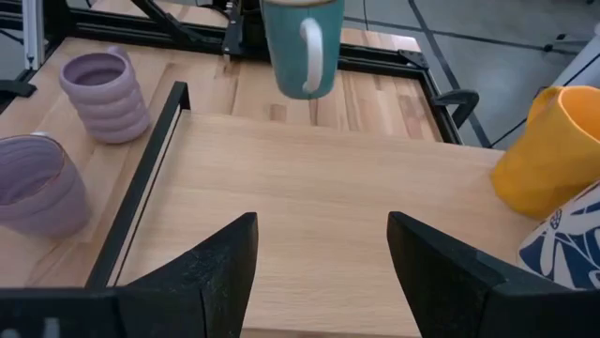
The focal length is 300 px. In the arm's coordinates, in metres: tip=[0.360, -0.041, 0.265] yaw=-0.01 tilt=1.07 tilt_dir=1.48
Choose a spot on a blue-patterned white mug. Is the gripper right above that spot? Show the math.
Blue-patterned white mug: at (559, 250)
Where the gripper would land: (284, 319)
Gap right in the image ≈ 0.194 m
Gap up in the image ≈ 0.041 m
Image right, in the arm's axes = (cos(yaw), sin(yaw)) = (cos(-0.01), sin(-0.01)) = (1.000, -0.010)
Image up, in the arm's axes = (-sin(yaw), cos(yaw)) = (0.010, 1.000)
Move = gap right · image right + gap up · image up = 0.194 · (1.000, -0.010) + 0.041 · (0.010, 1.000) = (0.194, 0.039) m
New position = tip + move = (0.360, -0.041) + (0.194, 0.039) = (0.554, -0.002) m
Distance to move = √(0.194² + 0.039²) = 0.198 m
Lined up (within 0.02 m)? 0.198 ≥ 0.02, so no
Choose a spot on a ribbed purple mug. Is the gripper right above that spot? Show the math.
Ribbed purple mug: at (111, 118)
Where the gripper would land: (284, 319)
Gap right in the image ≈ -0.237 m
Gap up in the image ≈ 0.262 m
Image right, in the arm's axes = (cos(yaw), sin(yaw)) = (cos(-0.01), sin(-0.01)) = (1.000, -0.010)
Image up, in the arm's axes = (-sin(yaw), cos(yaw)) = (0.010, 1.000)
Move = gap right · image right + gap up · image up = -0.237 · (1.000, -0.010) + 0.262 · (0.010, 1.000) = (-0.234, 0.264) m
New position = tip + move = (0.360, -0.041) + (-0.234, 0.264) = (0.126, 0.223) m
Distance to move = √((-0.234)² + 0.264²) = 0.353 m
Lined up (within 0.02 m)? 0.353 ≥ 0.02, so no
